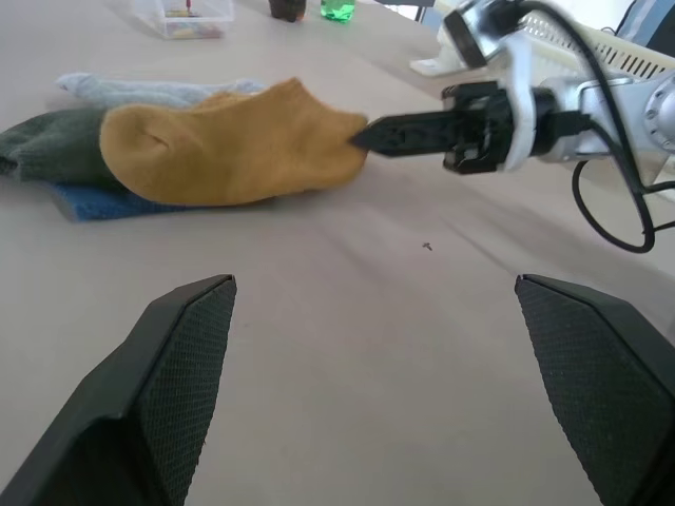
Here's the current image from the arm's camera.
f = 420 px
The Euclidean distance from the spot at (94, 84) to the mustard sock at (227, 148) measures 12.8 cm.
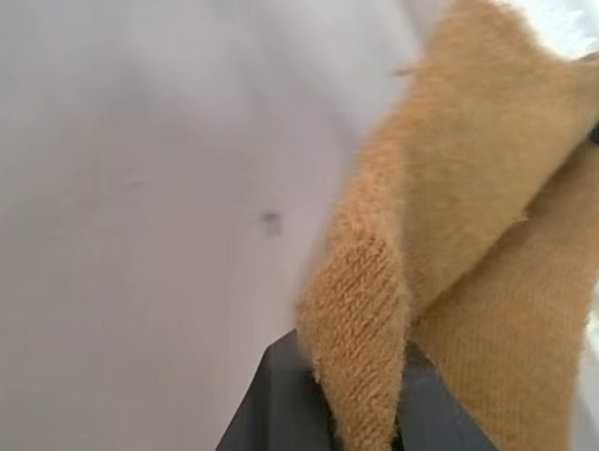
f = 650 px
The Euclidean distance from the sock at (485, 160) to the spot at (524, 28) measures 3.4 cm.
